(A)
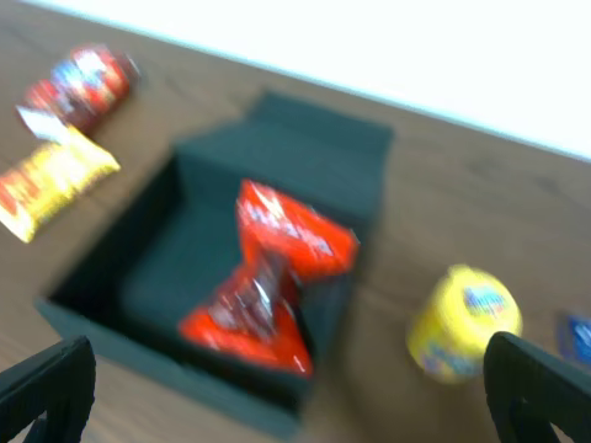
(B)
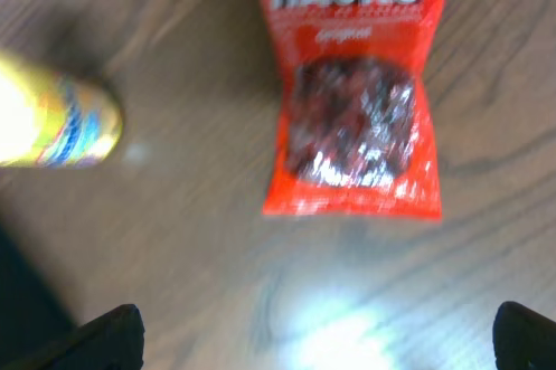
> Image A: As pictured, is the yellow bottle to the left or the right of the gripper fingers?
right
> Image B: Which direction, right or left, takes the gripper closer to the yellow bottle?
left
